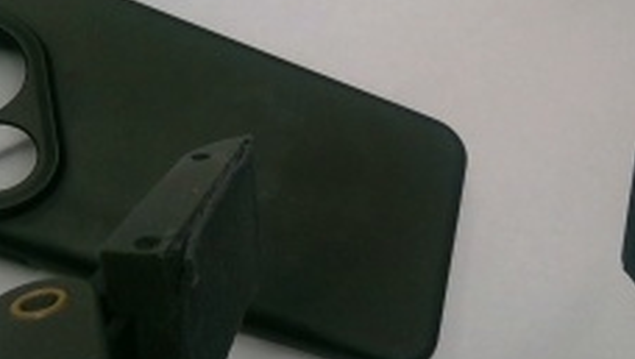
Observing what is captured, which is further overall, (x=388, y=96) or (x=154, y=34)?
(x=388, y=96)

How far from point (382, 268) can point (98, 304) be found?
9.5 cm

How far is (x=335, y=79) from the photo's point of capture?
193 mm

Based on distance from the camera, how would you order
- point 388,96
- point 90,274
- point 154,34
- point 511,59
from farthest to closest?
point 511,59
point 388,96
point 154,34
point 90,274

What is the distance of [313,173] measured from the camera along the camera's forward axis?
16.4 cm

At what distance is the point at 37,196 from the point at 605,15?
0.221 metres

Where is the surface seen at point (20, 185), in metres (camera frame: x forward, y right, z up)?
(0.142, -0.066, -0.001)

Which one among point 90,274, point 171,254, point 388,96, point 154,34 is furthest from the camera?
point 388,96

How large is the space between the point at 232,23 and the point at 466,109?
8.1 centimetres

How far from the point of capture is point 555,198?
194 mm

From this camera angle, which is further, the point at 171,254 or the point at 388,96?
the point at 388,96

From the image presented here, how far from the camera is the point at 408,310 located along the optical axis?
0.155m

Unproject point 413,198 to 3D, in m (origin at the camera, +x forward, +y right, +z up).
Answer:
(0.169, 0.027, -0.005)

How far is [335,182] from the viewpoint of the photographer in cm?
16.5

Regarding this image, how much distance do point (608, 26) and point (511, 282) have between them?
131mm

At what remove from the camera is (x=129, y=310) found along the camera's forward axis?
75 mm

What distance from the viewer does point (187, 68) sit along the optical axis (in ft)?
0.553

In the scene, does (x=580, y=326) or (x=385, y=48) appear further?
(x=385, y=48)

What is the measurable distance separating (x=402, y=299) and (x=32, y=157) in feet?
0.326

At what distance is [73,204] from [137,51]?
0.046 meters

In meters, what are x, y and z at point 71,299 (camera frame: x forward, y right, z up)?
(0.074, -0.028, -0.014)

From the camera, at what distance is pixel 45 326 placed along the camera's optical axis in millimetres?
69

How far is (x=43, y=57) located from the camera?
15.7 centimetres
